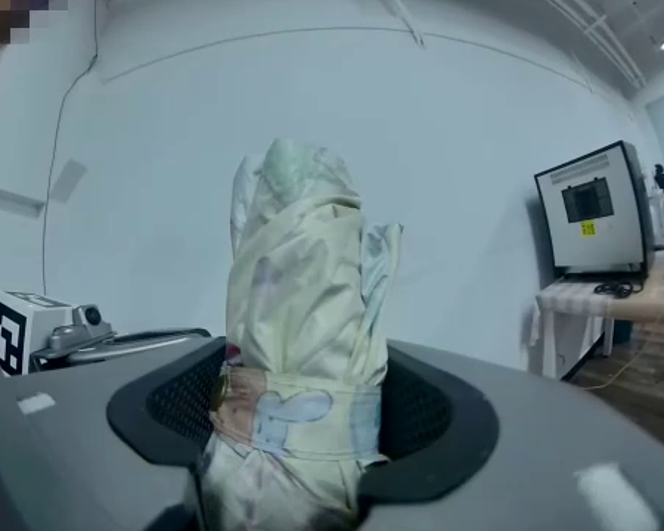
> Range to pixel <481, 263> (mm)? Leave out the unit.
841
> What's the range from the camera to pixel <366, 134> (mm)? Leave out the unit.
744
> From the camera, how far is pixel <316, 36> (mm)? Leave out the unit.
693
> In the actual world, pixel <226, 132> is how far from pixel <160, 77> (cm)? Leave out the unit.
48.6
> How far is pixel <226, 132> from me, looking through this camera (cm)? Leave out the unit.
65.3
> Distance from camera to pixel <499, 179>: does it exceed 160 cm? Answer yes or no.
no
